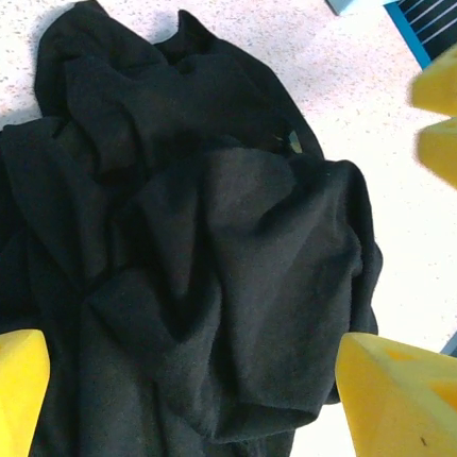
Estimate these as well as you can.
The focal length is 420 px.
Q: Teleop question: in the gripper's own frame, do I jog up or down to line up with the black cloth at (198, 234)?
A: down
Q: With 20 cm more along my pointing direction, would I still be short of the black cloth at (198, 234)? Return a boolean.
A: false
